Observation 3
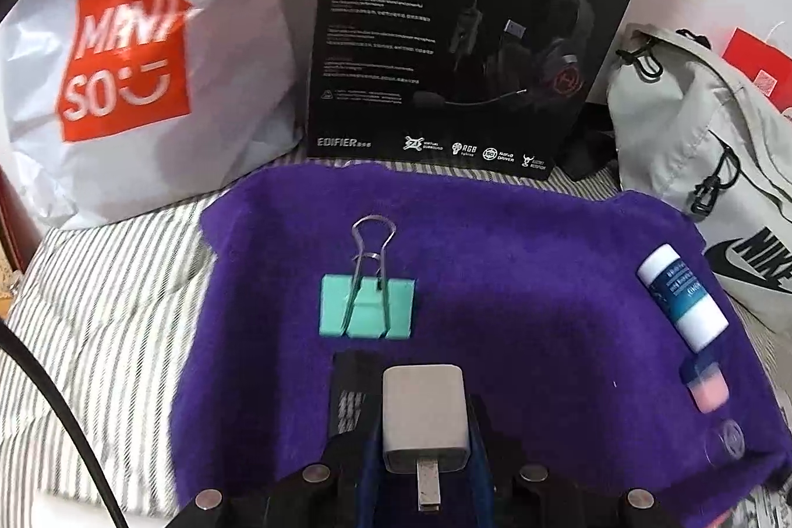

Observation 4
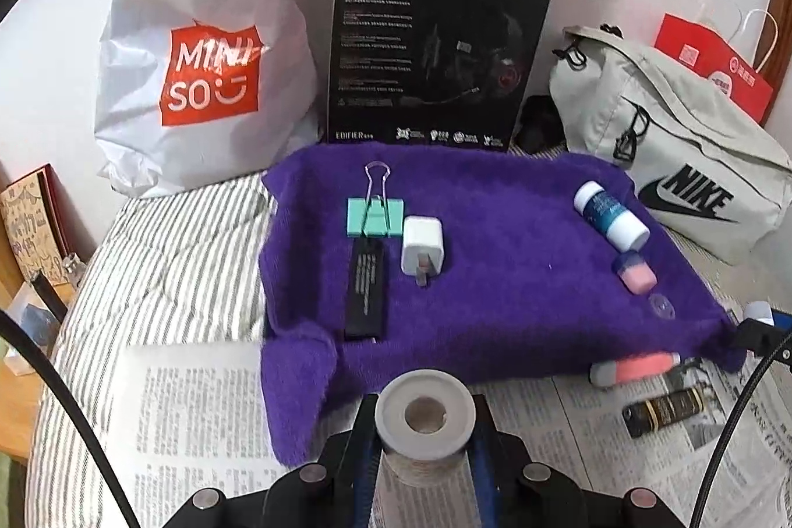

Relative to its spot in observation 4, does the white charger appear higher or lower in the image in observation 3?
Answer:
lower
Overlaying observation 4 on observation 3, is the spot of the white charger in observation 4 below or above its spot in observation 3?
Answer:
above
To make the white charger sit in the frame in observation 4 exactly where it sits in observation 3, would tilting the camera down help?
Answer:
no
